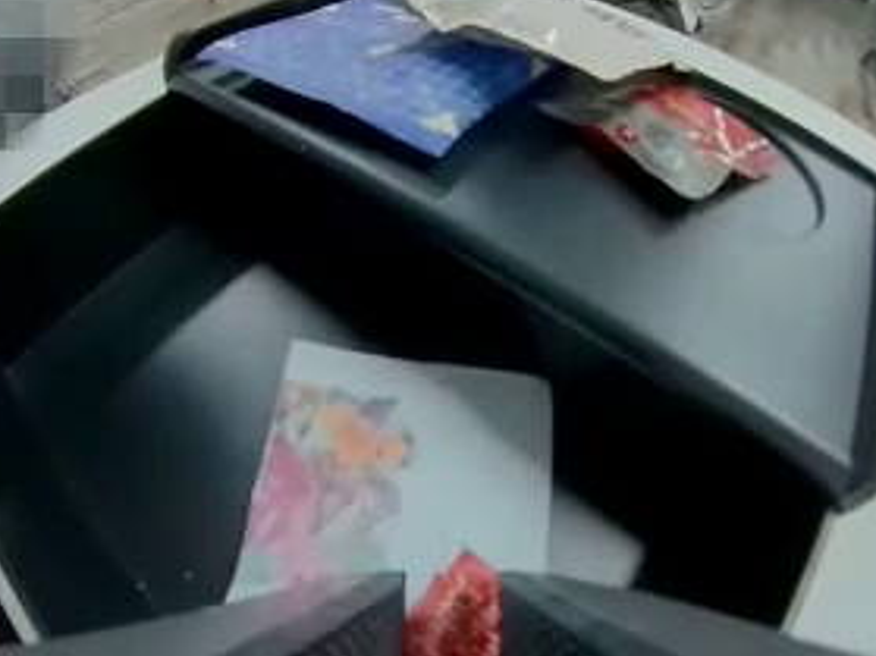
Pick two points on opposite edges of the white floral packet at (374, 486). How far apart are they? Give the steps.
Actual span ≈ 8.4 cm
Edge pixels: (258, 467), (546, 516)
Span in the image = √((546 − 258)² + (516 − 467)²) = 292 px
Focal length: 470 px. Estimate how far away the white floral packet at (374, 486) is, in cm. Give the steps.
Depth = focal length × actual span / span in the image = 470 × 8.4 / 292 = 13.5 cm
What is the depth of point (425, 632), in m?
0.108
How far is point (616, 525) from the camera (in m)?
0.129
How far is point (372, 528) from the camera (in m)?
0.121
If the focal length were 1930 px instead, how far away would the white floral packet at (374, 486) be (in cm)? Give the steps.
Depth = focal length × actual span / span in the image = 1930 × 8.4 / 292 = 55.5 cm
